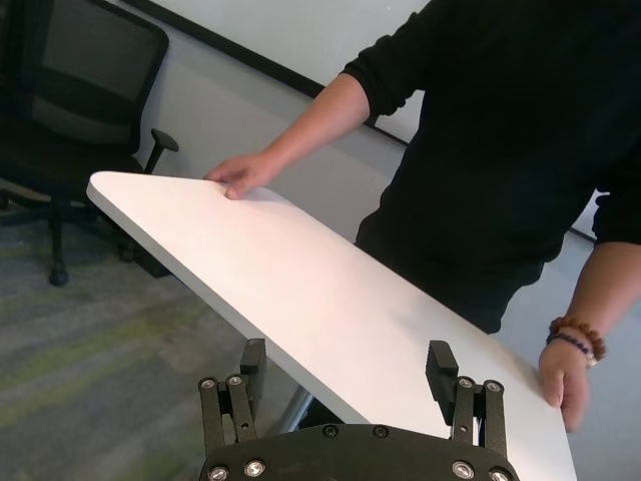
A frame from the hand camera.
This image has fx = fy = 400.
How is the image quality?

The image is slightly soft and grainy, but the main things are clear.

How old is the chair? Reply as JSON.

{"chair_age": null, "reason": "can't tell from a photo"}

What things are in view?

Person, white tabletop, office chair, whiteboard, carpet, gripper

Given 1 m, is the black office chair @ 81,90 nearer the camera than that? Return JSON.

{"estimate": false}

